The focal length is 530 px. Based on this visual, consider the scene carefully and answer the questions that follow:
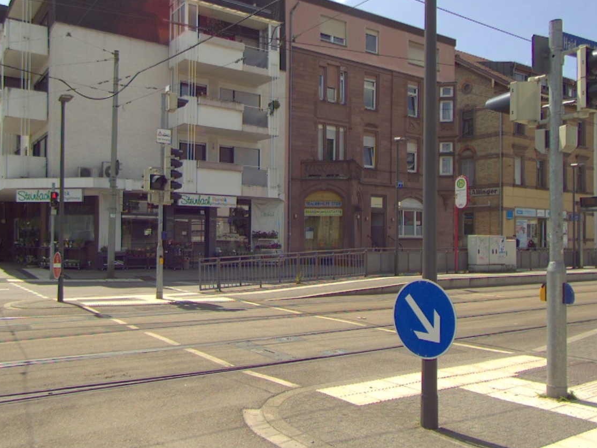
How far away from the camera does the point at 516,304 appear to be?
12803mm

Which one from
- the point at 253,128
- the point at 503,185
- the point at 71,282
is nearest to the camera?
the point at 71,282

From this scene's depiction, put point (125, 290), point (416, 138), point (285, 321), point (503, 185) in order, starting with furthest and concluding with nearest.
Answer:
point (503, 185) > point (416, 138) > point (125, 290) > point (285, 321)

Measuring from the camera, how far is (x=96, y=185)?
22.0 meters

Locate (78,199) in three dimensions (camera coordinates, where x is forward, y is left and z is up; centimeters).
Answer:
(2313, 1011, 111)

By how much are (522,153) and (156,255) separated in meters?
31.1

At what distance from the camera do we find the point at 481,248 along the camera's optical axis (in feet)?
71.8

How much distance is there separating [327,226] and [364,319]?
20.0 m

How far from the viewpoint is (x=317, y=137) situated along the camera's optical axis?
3034cm

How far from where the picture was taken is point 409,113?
34.7m

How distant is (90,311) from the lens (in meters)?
9.62

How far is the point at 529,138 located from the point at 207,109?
19.7 meters

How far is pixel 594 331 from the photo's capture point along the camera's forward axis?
28.1ft

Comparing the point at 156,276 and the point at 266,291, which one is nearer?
the point at 266,291

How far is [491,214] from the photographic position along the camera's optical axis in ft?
136

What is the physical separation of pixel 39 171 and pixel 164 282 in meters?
9.41

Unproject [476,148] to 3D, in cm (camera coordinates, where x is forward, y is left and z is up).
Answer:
(4254, -1341, 553)

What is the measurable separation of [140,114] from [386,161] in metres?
16.2

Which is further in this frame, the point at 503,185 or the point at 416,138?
the point at 503,185

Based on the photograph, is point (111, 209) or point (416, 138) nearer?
point (111, 209)

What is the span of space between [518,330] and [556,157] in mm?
4707

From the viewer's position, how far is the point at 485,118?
4209 cm

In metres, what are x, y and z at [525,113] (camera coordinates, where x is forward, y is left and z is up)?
(5.45, -2.17, 1.03)
